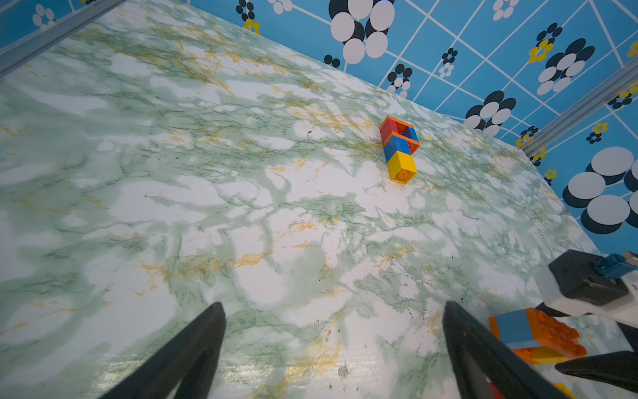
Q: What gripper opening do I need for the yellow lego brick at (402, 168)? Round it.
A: 4 cm
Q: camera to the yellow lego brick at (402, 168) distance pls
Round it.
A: 37 cm
